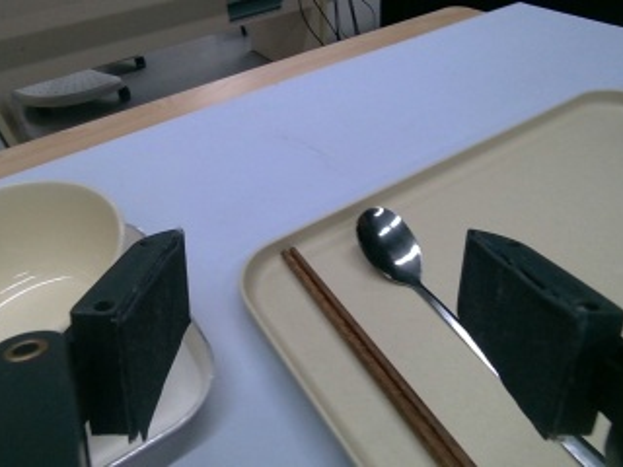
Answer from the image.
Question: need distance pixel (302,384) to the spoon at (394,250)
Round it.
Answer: My estimate is 0.10 m.

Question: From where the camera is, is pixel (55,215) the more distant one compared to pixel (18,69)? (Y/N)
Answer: N.

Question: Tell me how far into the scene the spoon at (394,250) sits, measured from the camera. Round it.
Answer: Roughly 0.25 m.

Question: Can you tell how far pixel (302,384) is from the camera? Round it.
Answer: 0.19 m from the camera.

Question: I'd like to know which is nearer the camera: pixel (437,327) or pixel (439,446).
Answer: Pixel (439,446) is closer to the camera.

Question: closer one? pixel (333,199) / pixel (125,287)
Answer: Should be pixel (125,287).

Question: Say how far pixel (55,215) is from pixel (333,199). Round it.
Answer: It comes to 0.18 m.

